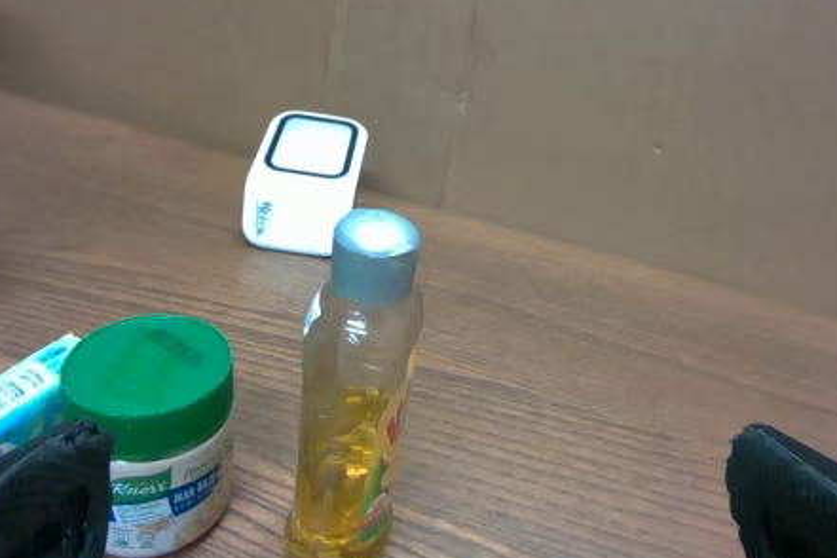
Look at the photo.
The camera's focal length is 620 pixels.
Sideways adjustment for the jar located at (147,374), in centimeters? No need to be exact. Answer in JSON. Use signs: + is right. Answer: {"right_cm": -12}
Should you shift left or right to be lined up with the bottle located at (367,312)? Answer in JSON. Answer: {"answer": "left"}
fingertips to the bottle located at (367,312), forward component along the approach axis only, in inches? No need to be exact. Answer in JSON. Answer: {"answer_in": 4}
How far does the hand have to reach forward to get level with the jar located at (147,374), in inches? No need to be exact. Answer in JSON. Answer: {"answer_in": 5}
